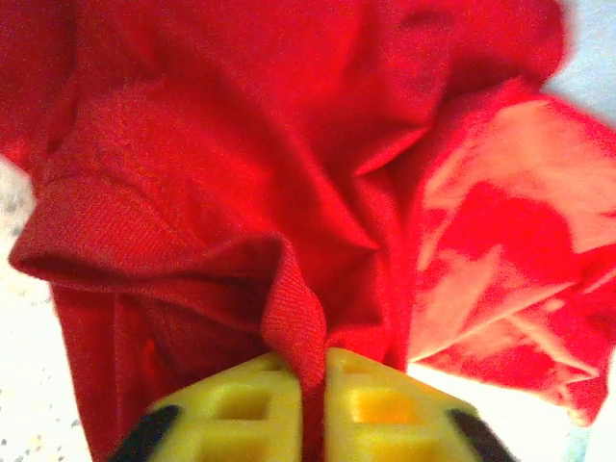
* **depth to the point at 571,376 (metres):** 0.320
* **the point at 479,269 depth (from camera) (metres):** 0.217
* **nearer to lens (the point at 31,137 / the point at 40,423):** point at 31,137
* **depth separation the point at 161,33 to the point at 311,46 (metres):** 0.033
